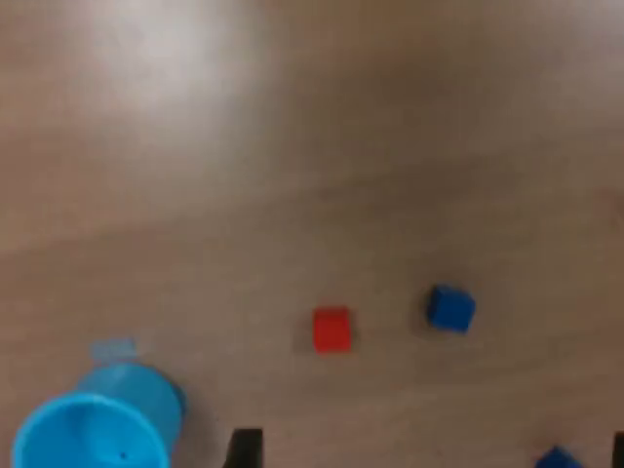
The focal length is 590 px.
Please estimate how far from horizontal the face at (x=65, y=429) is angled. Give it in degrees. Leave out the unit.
77
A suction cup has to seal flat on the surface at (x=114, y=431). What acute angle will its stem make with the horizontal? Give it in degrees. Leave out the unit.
89
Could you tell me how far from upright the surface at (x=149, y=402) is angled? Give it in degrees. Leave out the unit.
6
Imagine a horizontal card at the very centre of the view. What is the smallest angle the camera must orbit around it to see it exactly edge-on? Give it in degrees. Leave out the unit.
80
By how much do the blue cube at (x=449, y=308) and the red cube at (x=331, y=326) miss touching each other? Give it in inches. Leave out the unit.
2
